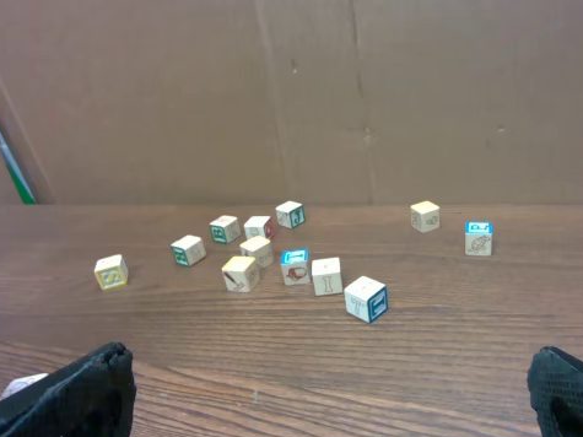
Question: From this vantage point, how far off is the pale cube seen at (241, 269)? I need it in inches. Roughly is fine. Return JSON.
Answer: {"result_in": 18}

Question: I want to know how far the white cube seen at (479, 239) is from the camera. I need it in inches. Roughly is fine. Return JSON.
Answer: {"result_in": 18}

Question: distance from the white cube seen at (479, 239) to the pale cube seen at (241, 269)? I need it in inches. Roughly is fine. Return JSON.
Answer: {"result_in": 11}

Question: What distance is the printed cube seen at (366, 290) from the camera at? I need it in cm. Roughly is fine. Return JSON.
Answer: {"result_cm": 39}

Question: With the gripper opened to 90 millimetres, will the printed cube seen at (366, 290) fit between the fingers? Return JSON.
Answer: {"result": true}

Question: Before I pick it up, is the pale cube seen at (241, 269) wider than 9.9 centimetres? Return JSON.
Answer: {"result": false}

